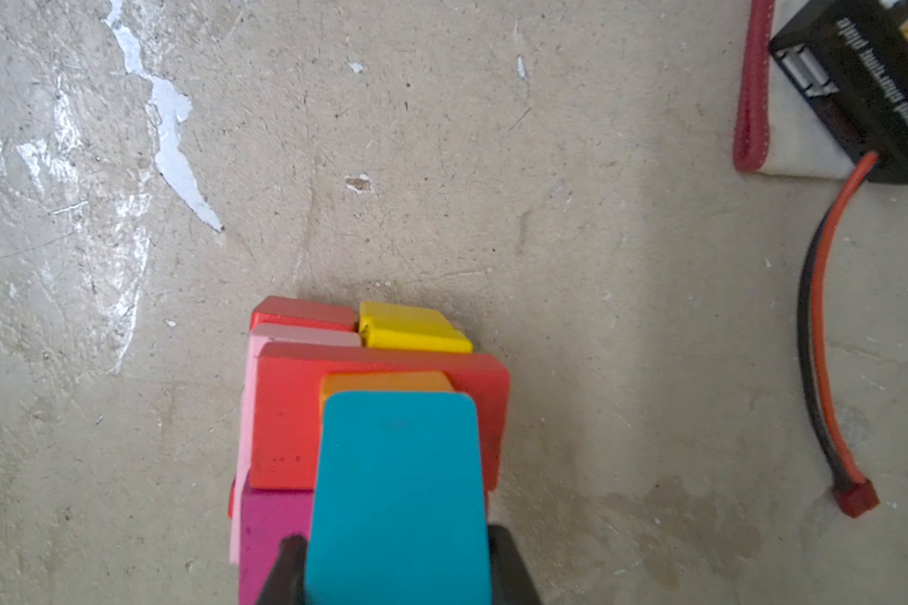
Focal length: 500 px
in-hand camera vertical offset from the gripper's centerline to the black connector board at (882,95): up by 6 cm
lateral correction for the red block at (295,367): left
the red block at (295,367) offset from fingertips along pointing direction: 3 cm
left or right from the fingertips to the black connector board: right
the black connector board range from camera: 17 cm
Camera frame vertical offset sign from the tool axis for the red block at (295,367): up
